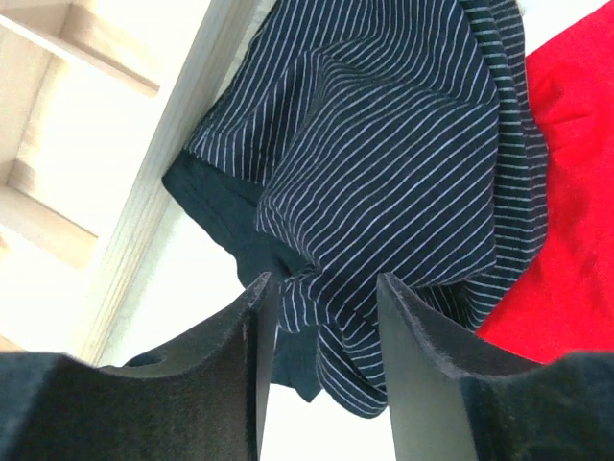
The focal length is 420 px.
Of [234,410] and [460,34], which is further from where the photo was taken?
[460,34]

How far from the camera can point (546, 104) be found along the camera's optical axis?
21.6cm

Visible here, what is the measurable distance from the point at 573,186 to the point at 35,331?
0.37m

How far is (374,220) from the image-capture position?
0.588 ft

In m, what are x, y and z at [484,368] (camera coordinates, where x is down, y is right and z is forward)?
(0.022, 0.029, 0.065)

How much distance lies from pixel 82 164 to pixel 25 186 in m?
0.05

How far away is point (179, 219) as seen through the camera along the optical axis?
0.933 ft

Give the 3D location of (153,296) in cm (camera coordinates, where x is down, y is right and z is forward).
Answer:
(4.6, -10.7, 29.7)

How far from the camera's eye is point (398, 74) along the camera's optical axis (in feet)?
0.66

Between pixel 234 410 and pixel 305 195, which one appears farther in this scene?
pixel 305 195

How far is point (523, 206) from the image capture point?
0.637 ft

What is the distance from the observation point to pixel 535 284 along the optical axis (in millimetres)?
227

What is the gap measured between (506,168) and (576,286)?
0.274ft

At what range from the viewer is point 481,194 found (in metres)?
0.18

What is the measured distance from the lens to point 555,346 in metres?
0.23

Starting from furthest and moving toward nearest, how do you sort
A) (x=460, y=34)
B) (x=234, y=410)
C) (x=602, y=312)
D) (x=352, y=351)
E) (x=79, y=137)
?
(x=79, y=137) > (x=602, y=312) > (x=460, y=34) > (x=352, y=351) > (x=234, y=410)

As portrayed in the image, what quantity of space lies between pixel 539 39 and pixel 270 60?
0.15m

